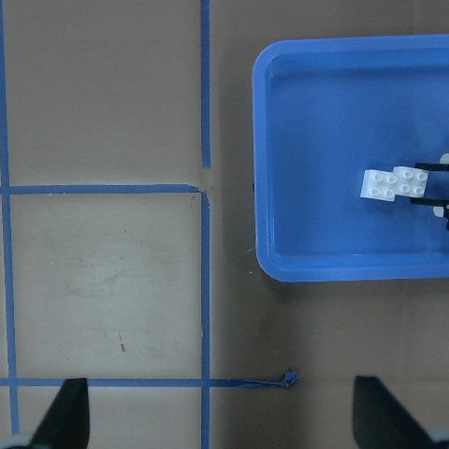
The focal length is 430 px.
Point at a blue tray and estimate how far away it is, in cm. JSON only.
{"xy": [346, 107], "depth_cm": 50.2}
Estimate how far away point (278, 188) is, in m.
0.51
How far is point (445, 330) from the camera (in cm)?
52.1
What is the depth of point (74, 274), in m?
0.53
